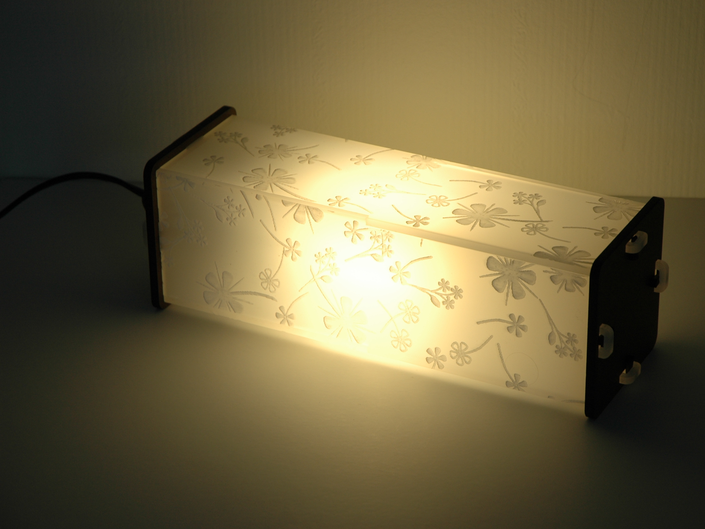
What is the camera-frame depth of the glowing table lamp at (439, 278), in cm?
156.3
